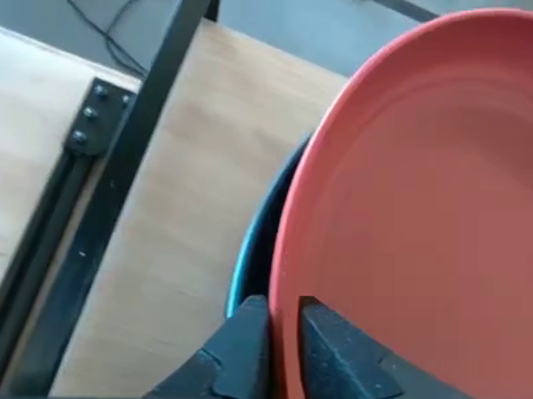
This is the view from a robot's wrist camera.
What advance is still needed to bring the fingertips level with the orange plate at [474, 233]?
47 mm
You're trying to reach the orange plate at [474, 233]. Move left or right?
right
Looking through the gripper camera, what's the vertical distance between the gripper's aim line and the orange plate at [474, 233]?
6 mm up
